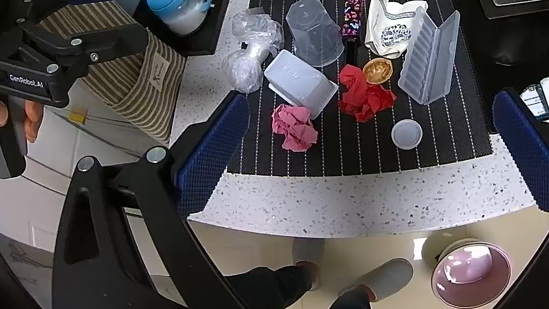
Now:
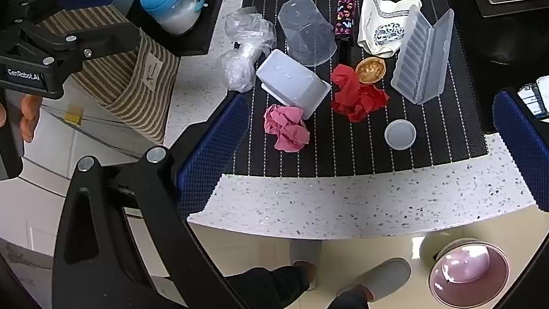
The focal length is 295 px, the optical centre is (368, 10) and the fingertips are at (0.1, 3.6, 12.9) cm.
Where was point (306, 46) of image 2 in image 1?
[314, 46]
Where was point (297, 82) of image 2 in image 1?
[305, 82]
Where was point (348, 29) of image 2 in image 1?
[355, 30]
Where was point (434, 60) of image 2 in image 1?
[440, 61]
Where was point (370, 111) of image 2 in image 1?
[377, 110]
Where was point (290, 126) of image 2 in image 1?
[298, 125]
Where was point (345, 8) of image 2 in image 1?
[352, 10]
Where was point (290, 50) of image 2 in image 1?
[297, 50]
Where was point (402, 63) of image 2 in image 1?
[409, 64]
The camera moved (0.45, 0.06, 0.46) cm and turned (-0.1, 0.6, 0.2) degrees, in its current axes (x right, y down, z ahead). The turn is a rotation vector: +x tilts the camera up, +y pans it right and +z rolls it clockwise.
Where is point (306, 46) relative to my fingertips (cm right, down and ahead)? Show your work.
Same point in image 1: (314, 46)
Lens distortion: small
Without the rotation = (314, 46) rotated by (0.1, -0.6, -0.2) degrees = (311, 46)
Parallax in x = 311 − 306 = 5 px, too small to triangulate
Depth ≈ 33.1 cm
Right of the camera = (x − centre x) × depth ÷ focal length = (306 − 368) × 33.1 ÷ 295 = -7.0 cm
Down from the camera = (y − centre y) × depth ÷ focal length = (46 − 10) × 33.1 ÷ 295 = 4.0 cm
From the fingertips = (right, down, depth) − fingertips = (-7.0, 4.0, 33.1) − (0.1, 3.6, 12.9) = (-7.1, 0.4, 20.2) cm
If I closed now, would that point be between the fingertips? no
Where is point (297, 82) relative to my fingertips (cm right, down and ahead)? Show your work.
Same point in image 1: (305, 82)
Lens distortion: small
Without the rotation = (305, 82) rotated by (0.1, -0.6, -0.2) degrees = (302, 82)
Parallax in x = 302 − 297 = 5 px, too small to triangulate
Depth ≈ 30.5 cm
Right of the camera ≈ -7.6 cm
Down from the camera ≈ 7.7 cm
From the fingertips = (right, down, depth) − fingertips = (-7.6, 7.7, 30.5) − (0.1, 3.6, 12.9) = (-7.7, 4.1, 17.6) cm
If I closed now, would that point be between the fingertips? no
